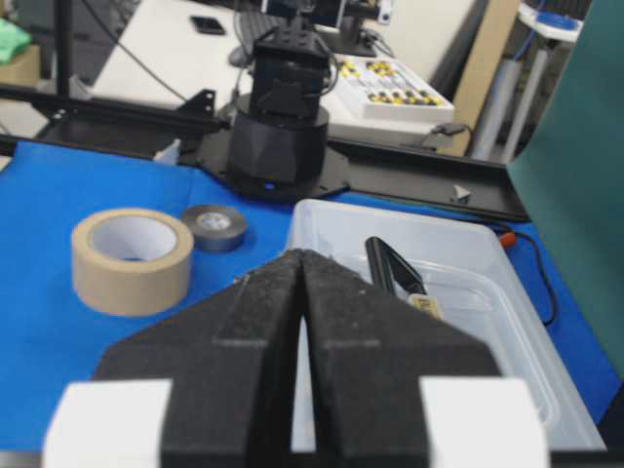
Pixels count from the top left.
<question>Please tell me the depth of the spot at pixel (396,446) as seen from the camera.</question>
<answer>3.0 in.</answer>
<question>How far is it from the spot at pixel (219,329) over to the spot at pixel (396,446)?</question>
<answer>1.3 in.</answer>
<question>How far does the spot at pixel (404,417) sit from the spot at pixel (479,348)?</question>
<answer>0.6 in.</answer>
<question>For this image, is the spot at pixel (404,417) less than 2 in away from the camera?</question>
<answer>No.</answer>
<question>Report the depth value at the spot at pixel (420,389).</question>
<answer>3.1 in.</answer>
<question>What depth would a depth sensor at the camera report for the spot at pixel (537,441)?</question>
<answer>3.1 in.</answer>
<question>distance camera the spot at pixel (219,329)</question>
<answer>3.8 in.</answer>
